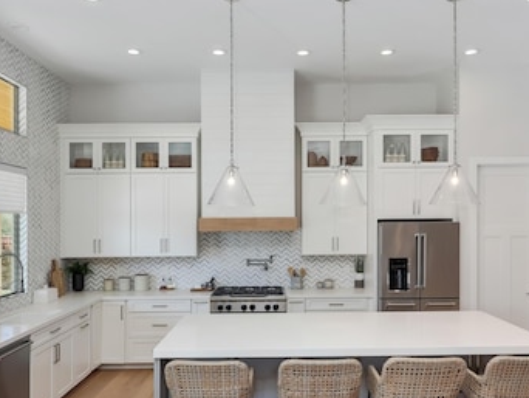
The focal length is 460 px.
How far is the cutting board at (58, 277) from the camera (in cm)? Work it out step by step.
Endpoints: (55, 259), (59, 296)
Real size ≈ 41.2 cm
Size in pixels = √((59 - 55)² + (296 - 259)²) = 37 px
Distance from the camera = focal length × real size / size in pixels = 460 × 41.2 / 37 = 512.2 cm
